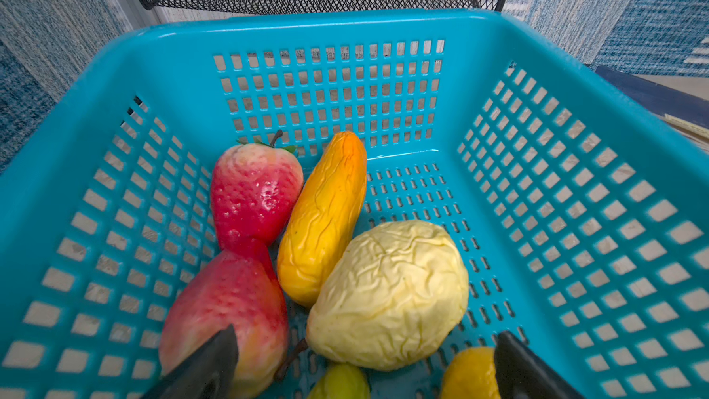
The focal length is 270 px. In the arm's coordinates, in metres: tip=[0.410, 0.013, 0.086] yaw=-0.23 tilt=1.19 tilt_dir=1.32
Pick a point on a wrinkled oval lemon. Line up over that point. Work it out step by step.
Wrinkled oval lemon: pixel (389, 308)
Spot straight below the gripper: (360, 368)
Gap right in the image: about 0.012 m
Gap up in the image: about 0.016 m
Image right, in the arm's axes = (cos(yaw), sin(yaw)) = (cos(-0.23), sin(-0.23)) = (0.974, -0.228)
Image up, in the arm's axes = (-sin(yaw), cos(yaw)) = (0.228, 0.974)
Move = gap right * image right + gap up * image up = 0.012 * (0.974, -0.228) + 0.016 * (0.228, 0.974) = (0.015, 0.013) m
New position = tip + move = (0.410, 0.013) + (0.015, 0.013) = (0.425, 0.026) m
Distance to move = sqrt(0.015^2 + 0.013^2) = 0.01985 m
Lined up before moving (within 0.02 m)? 0.01985 < 0.02, so yes
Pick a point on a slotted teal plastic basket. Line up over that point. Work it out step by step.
Slotted teal plastic basket: pixel (603, 227)
Spot straight below the gripper: (360, 368)
Gap right in the image: about 0.124 m
Gap up in the image: about 0.052 m
Image right, in the arm's axes = (cos(yaw), sin(yaw)) = (cos(-0.23), sin(-0.23)) = (0.974, -0.228)
Image up, in the arm's axes = (-sin(yaw), cos(yaw)) = (0.228, 0.974)
Move = gap right * image right + gap up * image up = 0.124 * (0.974, -0.228) + 0.052 * (0.228, 0.974) = (0.133, 0.022) m
New position = tip + move = (0.410, 0.013) + (0.133, 0.022) = (0.543, 0.035) m
Distance to move = sqrt(0.133^2 + 0.022^2) = 0.135 m
Lined up before moving (within 0.02 m)? 0.135 >= 0.02, so no
